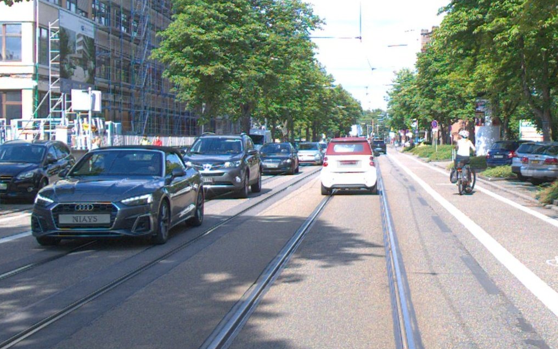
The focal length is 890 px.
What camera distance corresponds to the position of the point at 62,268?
11.1 meters

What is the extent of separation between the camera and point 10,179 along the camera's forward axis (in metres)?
22.5

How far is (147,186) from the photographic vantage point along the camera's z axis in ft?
43.4

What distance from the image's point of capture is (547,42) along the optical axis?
3493 cm

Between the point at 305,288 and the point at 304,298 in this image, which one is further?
the point at 305,288

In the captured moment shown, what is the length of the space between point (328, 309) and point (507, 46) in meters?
33.2

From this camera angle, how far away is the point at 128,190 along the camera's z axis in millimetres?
13102

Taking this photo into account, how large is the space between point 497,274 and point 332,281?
2016mm

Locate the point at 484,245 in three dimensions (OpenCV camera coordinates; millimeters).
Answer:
(3012, 1005, 12834)

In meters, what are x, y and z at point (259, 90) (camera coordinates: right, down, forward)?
(-1.35, -5.71, 63.22)

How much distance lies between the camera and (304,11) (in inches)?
2438

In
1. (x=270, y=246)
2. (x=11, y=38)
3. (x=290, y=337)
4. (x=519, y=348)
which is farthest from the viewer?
(x=11, y=38)

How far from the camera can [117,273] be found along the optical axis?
414 inches

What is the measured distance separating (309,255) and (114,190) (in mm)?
3114

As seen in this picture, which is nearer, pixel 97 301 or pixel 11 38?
pixel 97 301

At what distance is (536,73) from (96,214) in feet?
89.5

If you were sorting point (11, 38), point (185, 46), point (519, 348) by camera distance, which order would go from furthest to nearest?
point (11, 38) > point (185, 46) > point (519, 348)

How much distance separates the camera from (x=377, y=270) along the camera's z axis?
1035 cm

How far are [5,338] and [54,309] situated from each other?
1.01 metres

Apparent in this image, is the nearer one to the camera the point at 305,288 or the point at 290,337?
the point at 290,337

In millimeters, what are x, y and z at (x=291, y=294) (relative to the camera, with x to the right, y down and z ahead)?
(133, 1142, 8888)

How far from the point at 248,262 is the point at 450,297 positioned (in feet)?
11.2

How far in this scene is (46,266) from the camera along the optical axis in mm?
11345
